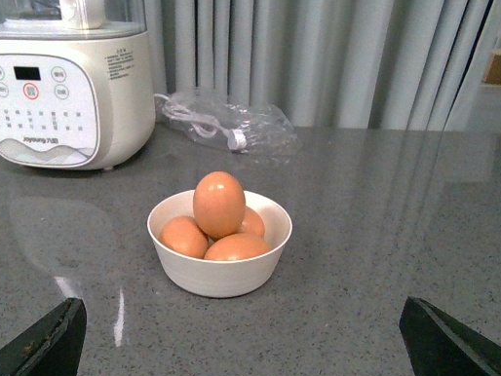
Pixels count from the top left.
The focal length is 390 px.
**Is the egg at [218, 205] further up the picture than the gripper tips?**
Yes

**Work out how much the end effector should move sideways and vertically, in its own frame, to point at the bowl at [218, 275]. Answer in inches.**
Right: 0.1 inches / down: 4.3 inches

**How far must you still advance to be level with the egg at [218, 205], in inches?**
About 7.6 inches

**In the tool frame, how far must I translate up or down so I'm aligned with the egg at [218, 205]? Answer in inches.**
Down: 2.8 inches

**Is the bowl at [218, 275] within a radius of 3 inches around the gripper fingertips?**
No

